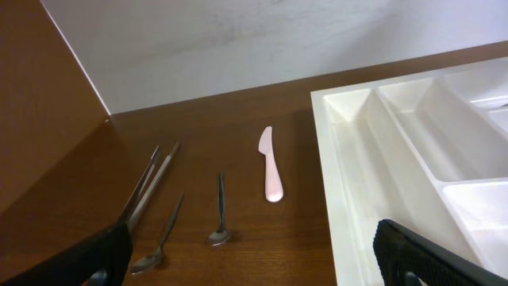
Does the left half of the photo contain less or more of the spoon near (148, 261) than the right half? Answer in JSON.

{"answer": "more"}

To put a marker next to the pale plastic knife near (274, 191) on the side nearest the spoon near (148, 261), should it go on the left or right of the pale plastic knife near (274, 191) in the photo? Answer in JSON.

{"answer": "left"}

